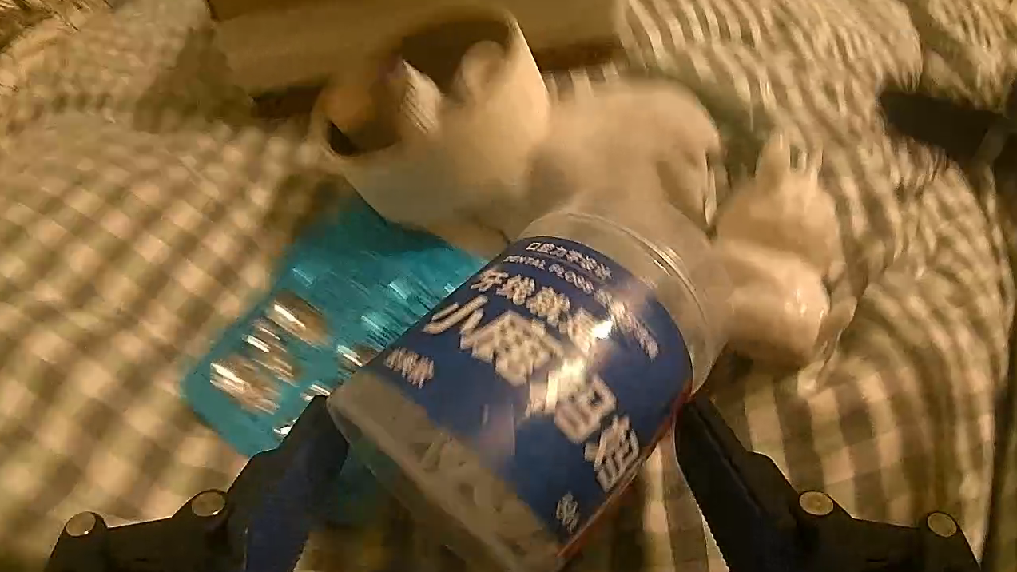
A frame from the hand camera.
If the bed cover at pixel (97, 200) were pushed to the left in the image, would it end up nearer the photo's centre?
no
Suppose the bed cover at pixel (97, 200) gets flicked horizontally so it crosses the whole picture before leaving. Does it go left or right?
right
